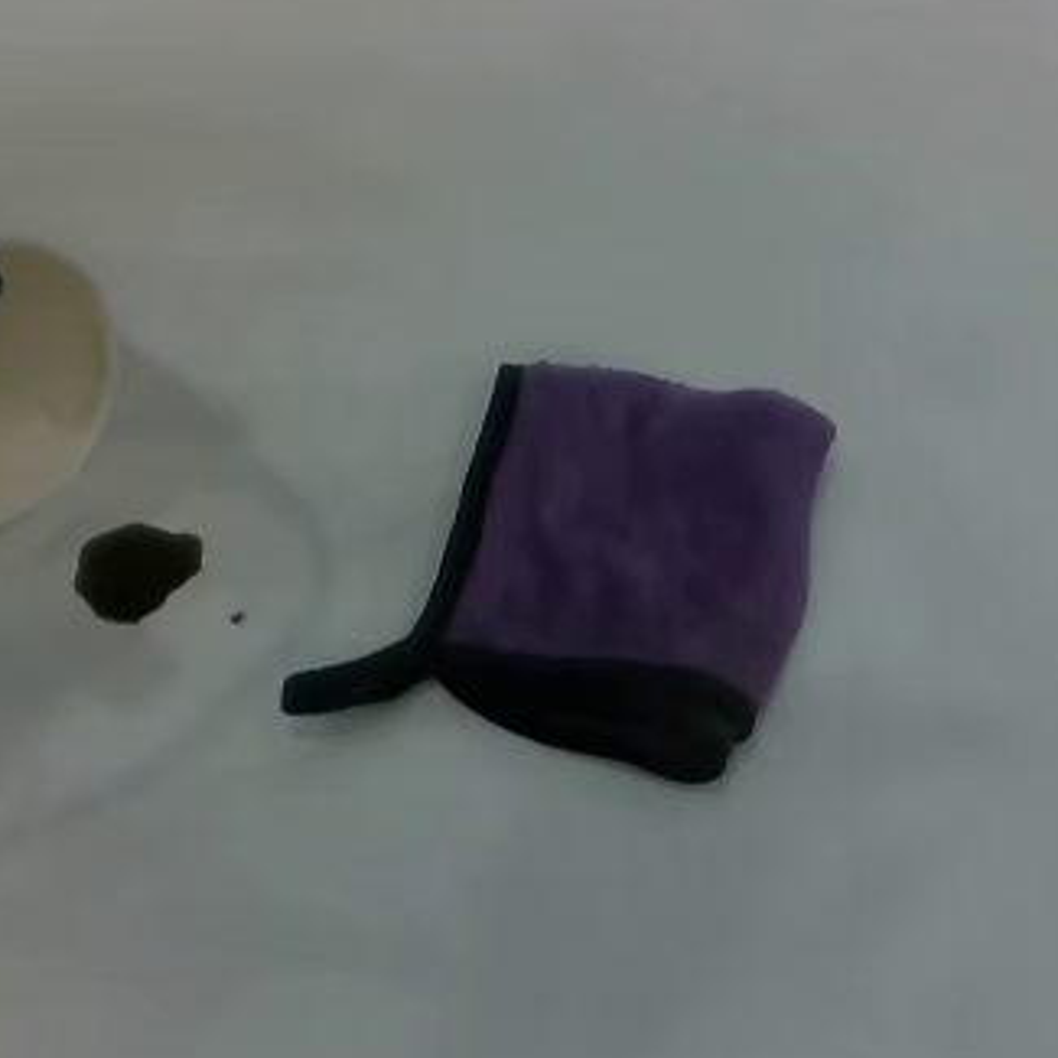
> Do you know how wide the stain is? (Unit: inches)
1.4
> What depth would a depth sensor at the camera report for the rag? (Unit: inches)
22.8
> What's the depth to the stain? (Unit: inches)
24.0
